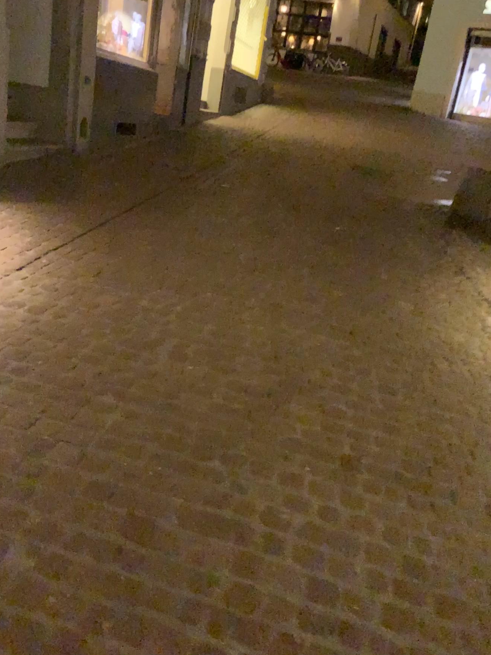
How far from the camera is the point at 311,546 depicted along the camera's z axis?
1789 mm

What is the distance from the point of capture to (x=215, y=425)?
2270 millimetres

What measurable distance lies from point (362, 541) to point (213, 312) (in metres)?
1.64

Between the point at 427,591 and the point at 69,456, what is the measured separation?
3.84 ft

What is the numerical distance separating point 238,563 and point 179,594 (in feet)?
0.67

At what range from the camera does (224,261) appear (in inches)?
158

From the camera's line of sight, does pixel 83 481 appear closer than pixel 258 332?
Yes

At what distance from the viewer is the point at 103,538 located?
165 cm

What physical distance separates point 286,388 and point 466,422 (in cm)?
83

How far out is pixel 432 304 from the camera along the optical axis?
397 centimetres

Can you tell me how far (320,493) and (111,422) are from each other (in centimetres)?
78

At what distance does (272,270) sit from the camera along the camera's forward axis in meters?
4.02

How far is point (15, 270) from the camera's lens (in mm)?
3366

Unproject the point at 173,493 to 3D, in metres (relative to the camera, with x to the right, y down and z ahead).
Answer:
(-0.23, 0.52, 1.88)

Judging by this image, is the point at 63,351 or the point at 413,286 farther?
the point at 413,286

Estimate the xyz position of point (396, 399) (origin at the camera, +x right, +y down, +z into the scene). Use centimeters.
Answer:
(69, 33, 273)

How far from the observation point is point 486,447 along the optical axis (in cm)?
254

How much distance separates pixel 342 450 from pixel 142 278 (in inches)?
68.4

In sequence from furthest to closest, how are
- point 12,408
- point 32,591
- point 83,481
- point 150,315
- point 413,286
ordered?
point 413,286
point 150,315
point 12,408
point 83,481
point 32,591

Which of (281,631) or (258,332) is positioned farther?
(258,332)

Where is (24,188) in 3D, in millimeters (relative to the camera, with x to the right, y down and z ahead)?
(-1791, -1126, 4844)

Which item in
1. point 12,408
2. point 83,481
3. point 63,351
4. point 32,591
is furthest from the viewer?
point 63,351

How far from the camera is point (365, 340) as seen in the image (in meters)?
3.23
